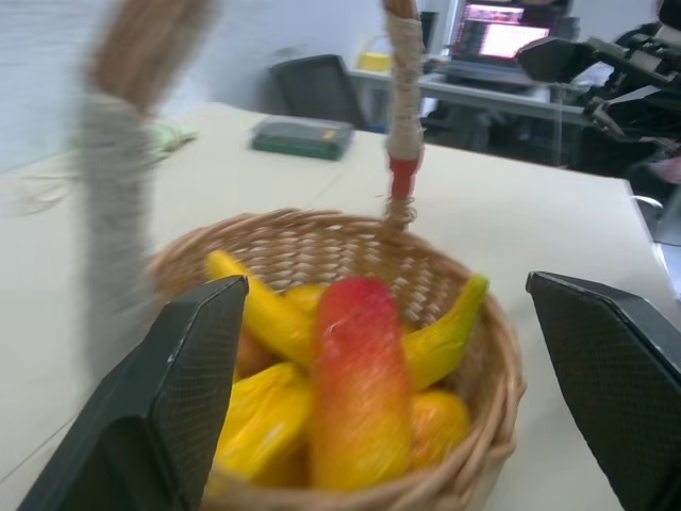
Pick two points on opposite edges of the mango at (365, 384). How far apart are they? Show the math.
Physical size ≈ 4.3 cm
Endpoints: (312, 383), (409, 385)
Size in pixels = √((409 - 312)² + (385 - 383)²) = 97 px
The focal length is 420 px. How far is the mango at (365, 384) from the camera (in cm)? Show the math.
Depth = focal length · physical size / size in pixels = 420 · 4.3 / 97 = 18.6 cm
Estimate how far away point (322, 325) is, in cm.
20.2
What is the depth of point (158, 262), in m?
0.229
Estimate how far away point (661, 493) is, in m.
0.062
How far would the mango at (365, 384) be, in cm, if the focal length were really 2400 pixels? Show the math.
Depth = focal length · physical size / size in pixels = 2400 · 4.3 / 97 = 106.4 cm
